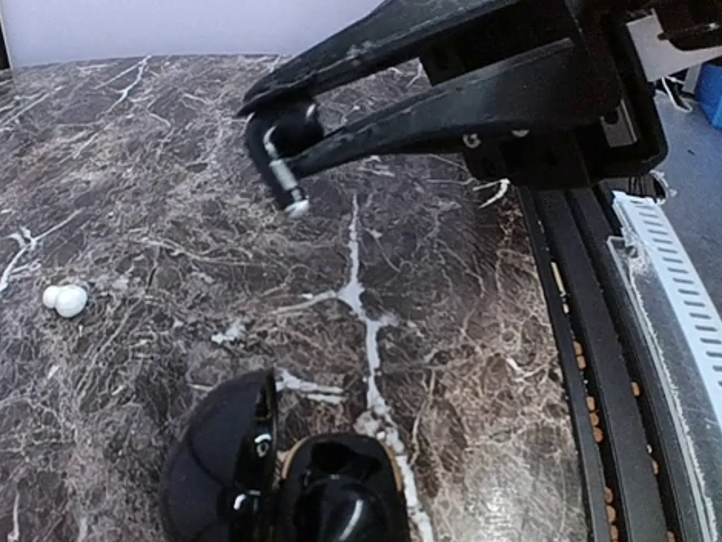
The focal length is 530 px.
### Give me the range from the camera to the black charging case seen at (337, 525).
about 2.8 inches

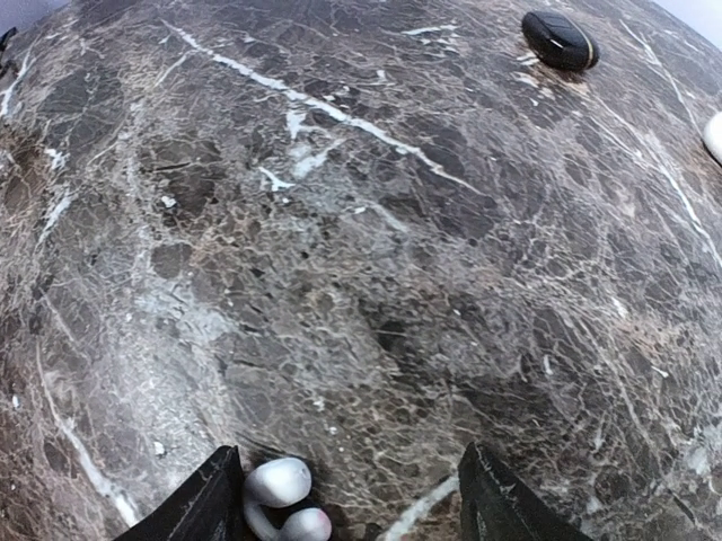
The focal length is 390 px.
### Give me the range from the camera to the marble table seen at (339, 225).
about 5.4 inches

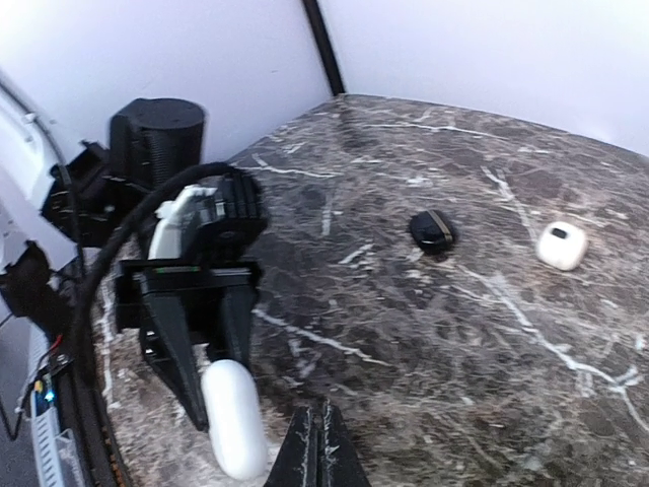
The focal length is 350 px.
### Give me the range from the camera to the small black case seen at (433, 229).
about 12.9 inches

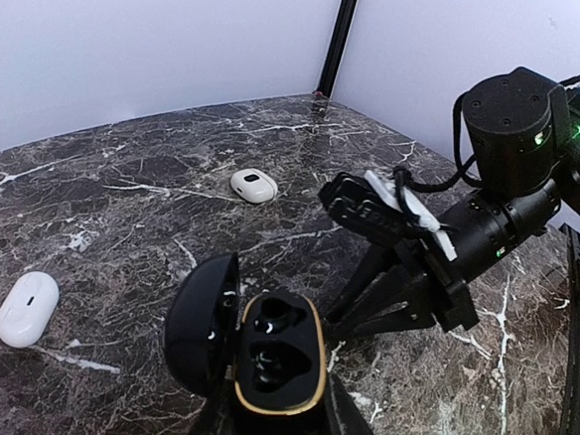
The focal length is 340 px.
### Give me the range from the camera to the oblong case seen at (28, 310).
about 7.3 inches

